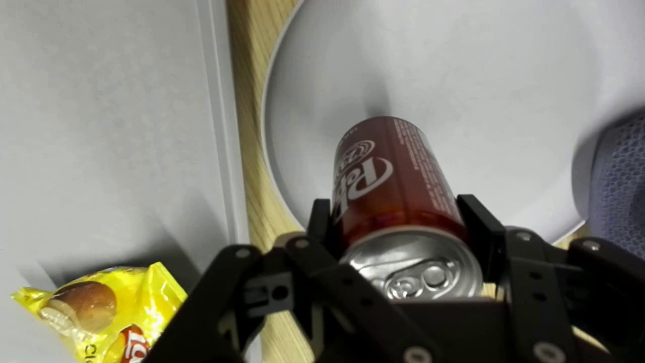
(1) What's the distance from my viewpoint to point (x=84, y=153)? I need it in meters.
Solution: 0.261
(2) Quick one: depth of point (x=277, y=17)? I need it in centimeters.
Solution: 22.7
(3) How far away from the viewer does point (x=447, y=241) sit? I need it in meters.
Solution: 0.127
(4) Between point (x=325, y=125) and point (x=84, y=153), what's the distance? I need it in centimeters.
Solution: 17.2
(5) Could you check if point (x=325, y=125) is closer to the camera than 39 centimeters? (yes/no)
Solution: Yes
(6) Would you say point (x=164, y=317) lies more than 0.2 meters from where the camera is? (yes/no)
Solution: Yes
